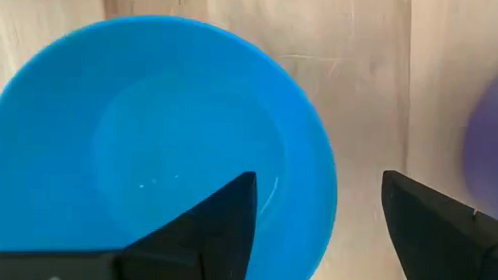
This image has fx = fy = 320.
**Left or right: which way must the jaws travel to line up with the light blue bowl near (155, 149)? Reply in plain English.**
To reach the light blue bowl near (155, 149), the hand has to go left.

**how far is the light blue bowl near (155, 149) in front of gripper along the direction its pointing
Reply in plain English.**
The approach-axis offset between the TCP and the light blue bowl near (155, 149) is 4.0cm.

